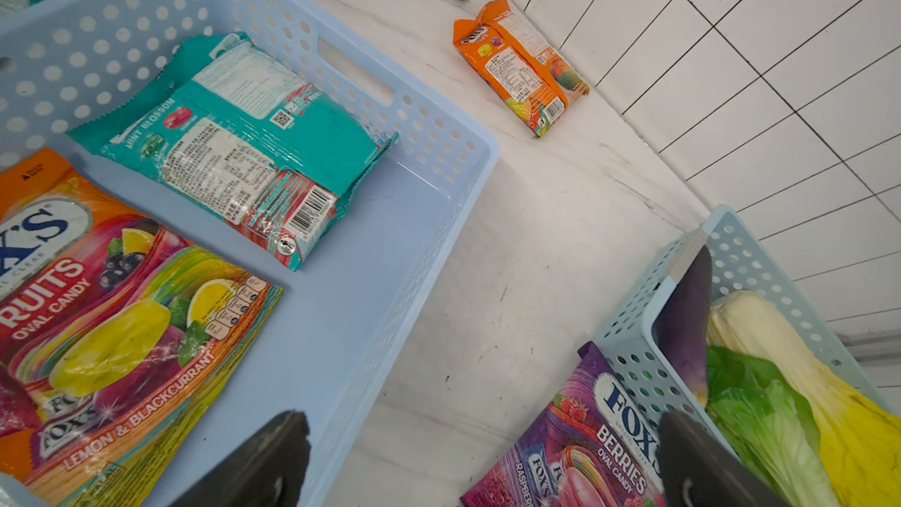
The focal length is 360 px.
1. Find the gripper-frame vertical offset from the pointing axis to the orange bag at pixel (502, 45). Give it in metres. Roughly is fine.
up: 0.07 m
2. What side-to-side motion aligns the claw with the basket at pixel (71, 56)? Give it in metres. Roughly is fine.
left: 0.24 m
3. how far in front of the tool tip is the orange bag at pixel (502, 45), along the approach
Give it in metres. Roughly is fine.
0.42 m
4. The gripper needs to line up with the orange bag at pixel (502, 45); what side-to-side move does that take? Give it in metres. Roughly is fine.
right: 0.02 m
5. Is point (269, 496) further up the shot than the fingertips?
no
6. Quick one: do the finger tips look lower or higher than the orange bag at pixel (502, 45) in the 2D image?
lower
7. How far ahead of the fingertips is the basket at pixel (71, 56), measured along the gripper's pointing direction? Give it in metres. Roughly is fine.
0.17 m
